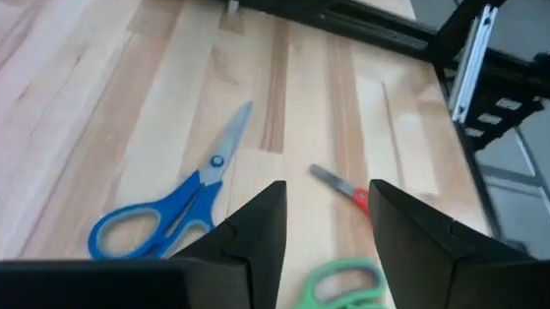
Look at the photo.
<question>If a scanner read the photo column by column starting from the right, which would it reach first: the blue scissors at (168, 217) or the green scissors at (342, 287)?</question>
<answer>The green scissors</answer>
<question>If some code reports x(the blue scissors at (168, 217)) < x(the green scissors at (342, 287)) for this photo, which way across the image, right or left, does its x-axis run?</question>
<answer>Right</answer>
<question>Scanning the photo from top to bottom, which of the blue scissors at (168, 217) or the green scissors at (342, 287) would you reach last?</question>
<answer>The green scissors</answer>
